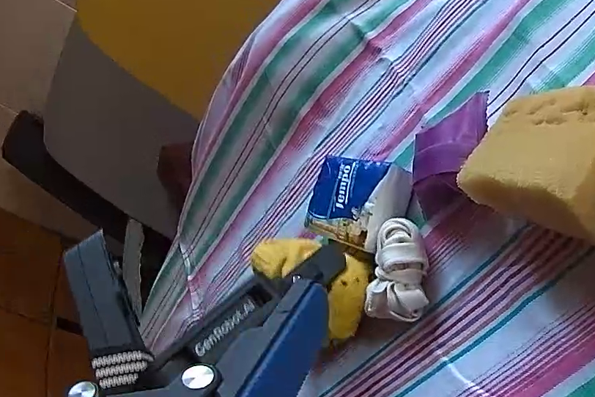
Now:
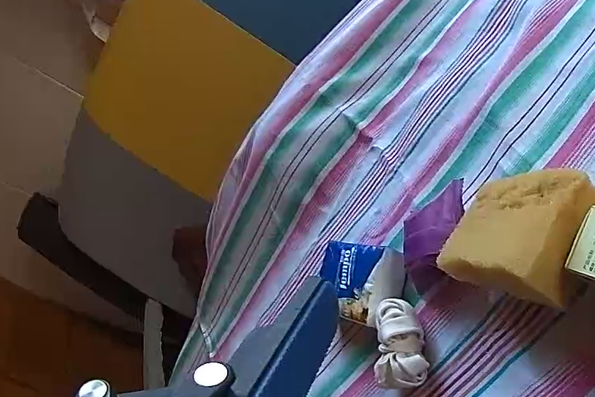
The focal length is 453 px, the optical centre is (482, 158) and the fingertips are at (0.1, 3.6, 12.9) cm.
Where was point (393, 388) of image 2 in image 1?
[388, 321]
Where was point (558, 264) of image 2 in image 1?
out of view
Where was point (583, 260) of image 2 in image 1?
out of view
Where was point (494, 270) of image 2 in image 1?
[529, 191]
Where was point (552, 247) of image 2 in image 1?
out of view
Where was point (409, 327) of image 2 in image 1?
[413, 256]
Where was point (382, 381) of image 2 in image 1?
[374, 312]
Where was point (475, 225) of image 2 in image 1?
[503, 141]
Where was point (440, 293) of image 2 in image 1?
[450, 217]
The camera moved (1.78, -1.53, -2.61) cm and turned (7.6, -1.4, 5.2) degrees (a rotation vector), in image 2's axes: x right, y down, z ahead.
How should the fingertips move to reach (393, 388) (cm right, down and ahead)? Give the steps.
Same point in image 1: (388, 321)
Lens distortion: too large to triangulate
Depth ≈ 23.5 cm
Right of the camera ≈ -5.1 cm
Down from the camera ≈ 13.4 cm
From the fingertips = (right, down, depth) - fingertips = (-5.1, 13.4, 23.5) - (0.1, 3.6, 12.9) = (-5.2, 9.8, 10.6) cm
Would closing now pinch that exact spot? no
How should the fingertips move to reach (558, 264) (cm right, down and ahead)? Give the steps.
Same point in image 1: out of view, so can't triangulate
Depth ≈ 18.0 cm
Right of the camera = (x - centre x) * depth / focal length = (558 - 482) * 18.0 / 453 = 3.0 cm
Down from the camera = (y - centre y) * depth / focal length = (264 - 158) * 18.0 / 453 = 4.2 cm
From the fingertips = (right, down, depth) - fingertips = (3.0, 4.2, 18.0) - (0.1, 3.6, 12.9) = (2.9, 0.6, 5.1) cm
Would closing now pinch that exact spot? no
